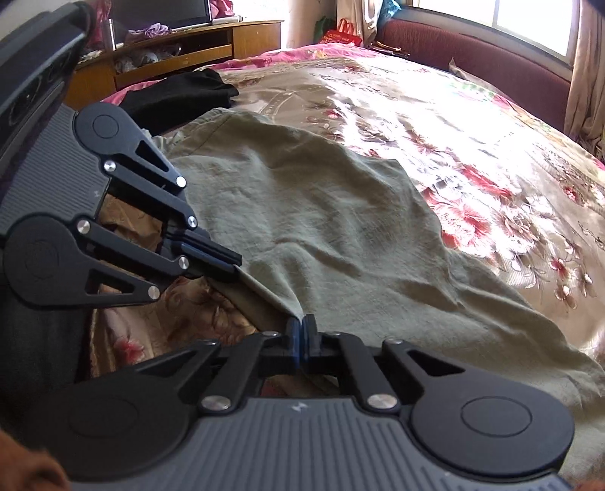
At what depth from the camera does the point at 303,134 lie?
0.287m

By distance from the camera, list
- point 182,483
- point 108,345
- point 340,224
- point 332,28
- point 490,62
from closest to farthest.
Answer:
1. point 182,483
2. point 108,345
3. point 340,224
4. point 490,62
5. point 332,28

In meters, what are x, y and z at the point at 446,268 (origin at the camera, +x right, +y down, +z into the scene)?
(0.122, 0.012, 0.211)

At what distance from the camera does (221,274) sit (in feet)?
0.589

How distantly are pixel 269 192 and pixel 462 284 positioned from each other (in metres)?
0.192

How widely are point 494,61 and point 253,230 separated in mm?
2237

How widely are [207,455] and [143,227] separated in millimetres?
257

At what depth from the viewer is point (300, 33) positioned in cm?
191.5

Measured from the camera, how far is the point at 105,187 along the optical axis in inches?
4.73

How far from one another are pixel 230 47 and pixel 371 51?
74.1cm

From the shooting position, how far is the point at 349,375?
0.073m

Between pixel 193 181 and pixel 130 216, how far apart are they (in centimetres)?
7.8

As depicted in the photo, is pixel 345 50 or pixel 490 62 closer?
pixel 345 50

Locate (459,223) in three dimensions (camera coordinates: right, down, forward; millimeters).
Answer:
(177, -34, 274)

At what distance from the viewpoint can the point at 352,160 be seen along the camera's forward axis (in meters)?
0.270

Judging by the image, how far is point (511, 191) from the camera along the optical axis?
33.7cm

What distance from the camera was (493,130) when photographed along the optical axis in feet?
1.634

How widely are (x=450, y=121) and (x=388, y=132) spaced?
0.214m

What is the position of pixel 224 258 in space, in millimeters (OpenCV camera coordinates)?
(-49, 3, 181)

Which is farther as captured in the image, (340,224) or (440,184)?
(440,184)

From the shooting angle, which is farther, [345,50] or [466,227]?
[345,50]

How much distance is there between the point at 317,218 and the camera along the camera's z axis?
0.785 ft

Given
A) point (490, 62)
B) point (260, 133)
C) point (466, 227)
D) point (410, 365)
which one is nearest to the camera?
point (410, 365)
